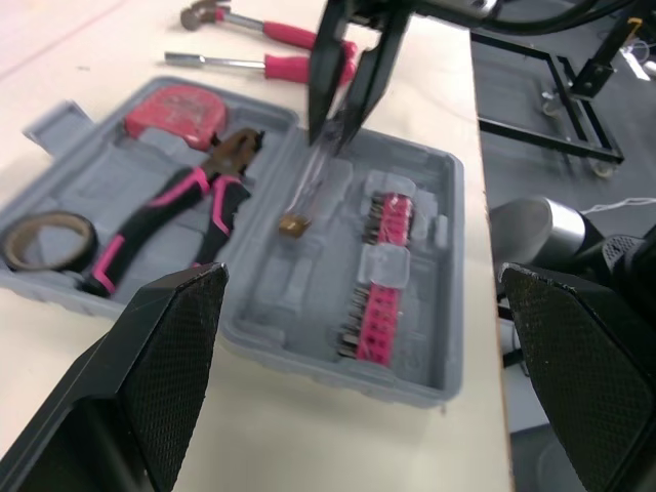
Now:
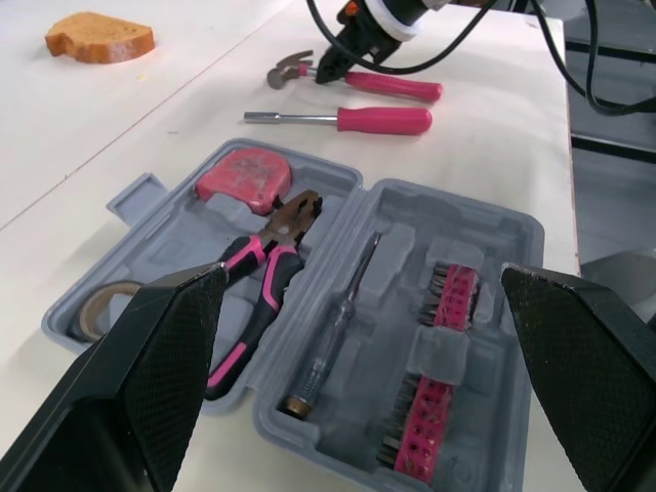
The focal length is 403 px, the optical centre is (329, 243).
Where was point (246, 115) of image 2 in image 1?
[167, 55]
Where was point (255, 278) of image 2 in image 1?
[199, 211]
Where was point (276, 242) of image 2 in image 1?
[219, 174]
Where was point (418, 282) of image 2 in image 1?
[359, 209]
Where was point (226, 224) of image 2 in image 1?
[163, 158]
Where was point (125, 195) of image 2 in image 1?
[45, 122]
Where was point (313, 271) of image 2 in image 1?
[260, 199]
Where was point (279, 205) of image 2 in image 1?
[216, 142]
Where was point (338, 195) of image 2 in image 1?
[276, 133]
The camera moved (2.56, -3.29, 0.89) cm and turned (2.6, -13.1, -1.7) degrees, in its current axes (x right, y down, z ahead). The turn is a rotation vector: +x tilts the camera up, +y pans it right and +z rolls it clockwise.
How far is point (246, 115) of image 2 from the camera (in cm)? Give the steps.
Same point in image 1: (167, 55)
Lens distortion: small
Corrected for the turn = (167, 55) rotated by (-2.6, 13.1, 1.7) degrees = (273, 84)
Disparity in y = 84 - 115 = -31 px
Pixels from centre = 84 - 243 = -159 px
Depth = (focal length * move down - pixels from centre * move ahead) / disparity = (403 * (-3.29) - (-159) * 0.89) / (-31) = (-1325.87 - (-141.51)) / (-31) = -1184.36 / (-31) = 38.2 cm
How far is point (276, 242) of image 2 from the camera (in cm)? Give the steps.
Same point in image 1: (219, 174)
Lens distortion: small
Corrected for the turn = (219, 174) rotated by (-2.6, 13.1, 1.7) degrees = (316, 193)
Disparity in y = 193 - 242 = -49 px
Pixels from centre = 193 - 243 = -50 px
Depth = (focal length * move down - pixels from centre * move ahead) / disparity = (403 * (-3.29) - (-50) * 0.89) / (-49) = (-1325.87 - (-44.5)) / (-49) = -1281.37 / (-49) = 26.2 cm
